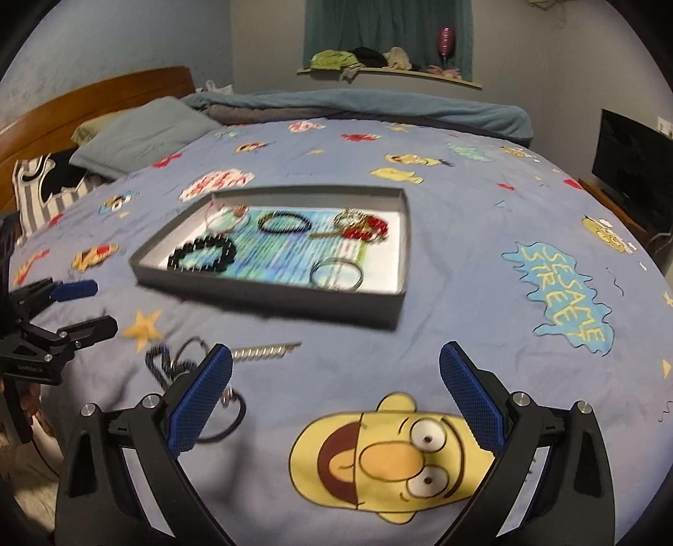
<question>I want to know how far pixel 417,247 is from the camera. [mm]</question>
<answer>261 millimetres</answer>
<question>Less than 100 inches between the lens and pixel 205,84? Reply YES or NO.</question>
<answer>YES</answer>
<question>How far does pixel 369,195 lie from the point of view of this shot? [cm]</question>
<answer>31.8 centimetres</answer>
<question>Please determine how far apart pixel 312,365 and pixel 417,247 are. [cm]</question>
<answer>16.6 centimetres</answer>
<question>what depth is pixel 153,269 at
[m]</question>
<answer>0.214 metres</answer>
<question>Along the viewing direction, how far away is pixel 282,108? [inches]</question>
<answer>40.5 inches</answer>
